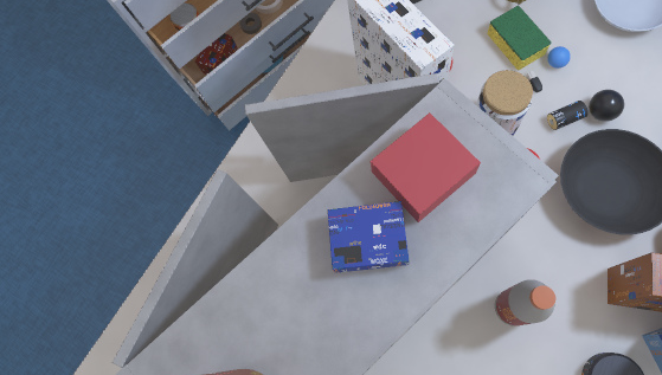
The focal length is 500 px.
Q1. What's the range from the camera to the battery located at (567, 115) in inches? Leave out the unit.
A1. 34.2

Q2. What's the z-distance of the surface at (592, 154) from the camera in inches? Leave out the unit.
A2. 33.7

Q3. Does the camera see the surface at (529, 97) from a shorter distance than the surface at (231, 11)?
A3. yes

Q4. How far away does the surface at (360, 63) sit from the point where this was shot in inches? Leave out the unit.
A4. 35.6

